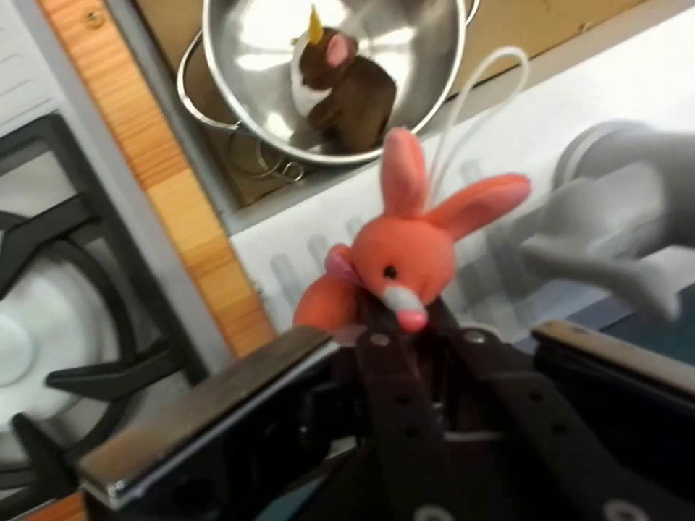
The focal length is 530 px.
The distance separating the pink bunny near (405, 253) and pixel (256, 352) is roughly 49 mm.
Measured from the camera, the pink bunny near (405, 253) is 143 mm away.
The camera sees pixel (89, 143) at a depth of 193 mm.
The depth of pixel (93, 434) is 205 mm.
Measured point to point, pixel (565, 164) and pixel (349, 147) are 96 mm apart.
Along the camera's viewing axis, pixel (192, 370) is 210 mm out.
